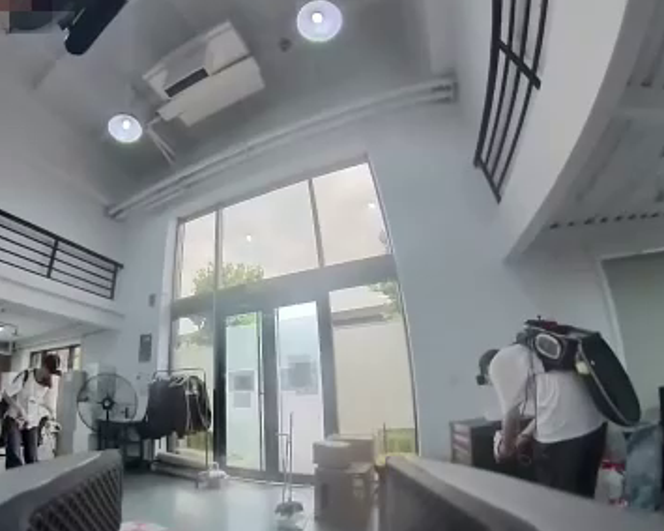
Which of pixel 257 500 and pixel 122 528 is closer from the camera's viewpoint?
pixel 122 528

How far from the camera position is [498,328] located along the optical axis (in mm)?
2905

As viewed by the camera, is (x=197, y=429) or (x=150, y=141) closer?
(x=197, y=429)

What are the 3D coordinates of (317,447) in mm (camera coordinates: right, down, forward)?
(-56, 1702, 2336)

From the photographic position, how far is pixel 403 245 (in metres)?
3.51

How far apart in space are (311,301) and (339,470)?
2099 millimetres

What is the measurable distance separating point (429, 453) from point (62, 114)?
768.7 cm

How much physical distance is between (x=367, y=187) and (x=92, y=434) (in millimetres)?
5728

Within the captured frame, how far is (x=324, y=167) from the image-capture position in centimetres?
453.2

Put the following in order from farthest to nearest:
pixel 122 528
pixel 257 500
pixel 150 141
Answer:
pixel 150 141
pixel 257 500
pixel 122 528

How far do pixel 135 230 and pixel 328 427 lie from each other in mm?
5098

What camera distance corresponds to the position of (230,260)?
14.289 ft

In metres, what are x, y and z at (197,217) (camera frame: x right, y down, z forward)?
(-2.499, -0.995, 4.983)

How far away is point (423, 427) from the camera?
2689 mm

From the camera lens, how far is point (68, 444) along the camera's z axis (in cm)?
268.9

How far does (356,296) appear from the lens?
11.867ft

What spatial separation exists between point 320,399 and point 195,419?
168.4 cm

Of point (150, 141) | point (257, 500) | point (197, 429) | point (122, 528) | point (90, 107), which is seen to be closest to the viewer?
point (122, 528)

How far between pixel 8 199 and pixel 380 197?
5.62 meters

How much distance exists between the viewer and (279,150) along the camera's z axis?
14.942 feet

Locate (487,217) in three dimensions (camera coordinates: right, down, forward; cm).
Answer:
(183.9, -59.0, 338.3)

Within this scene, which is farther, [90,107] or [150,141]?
[150,141]

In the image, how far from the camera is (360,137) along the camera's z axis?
4317 millimetres
